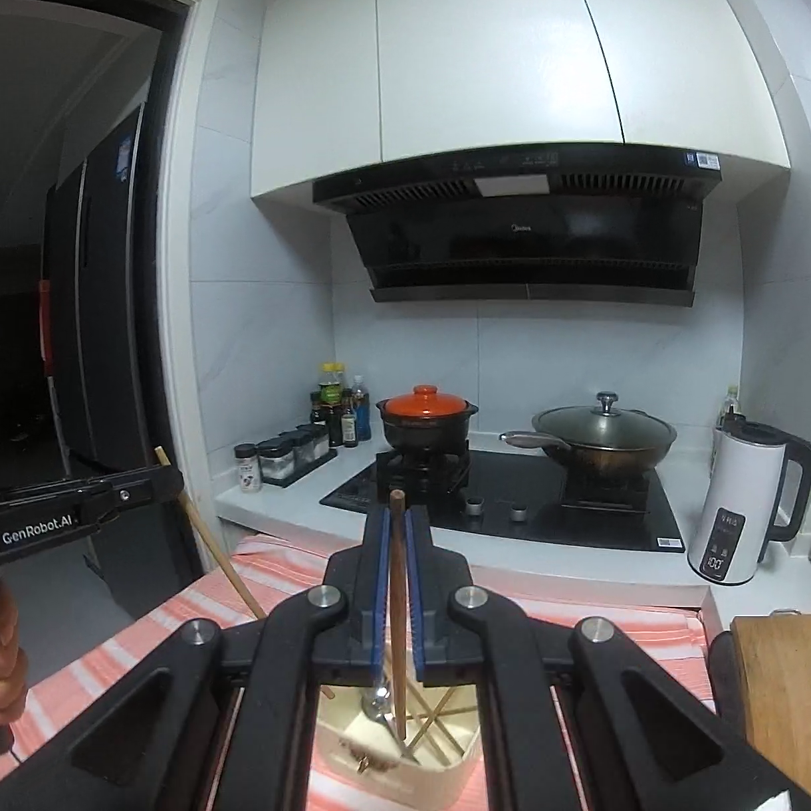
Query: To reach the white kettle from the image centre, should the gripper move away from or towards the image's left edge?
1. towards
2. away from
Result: 2. away from
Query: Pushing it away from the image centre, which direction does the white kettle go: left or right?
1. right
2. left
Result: 1. right
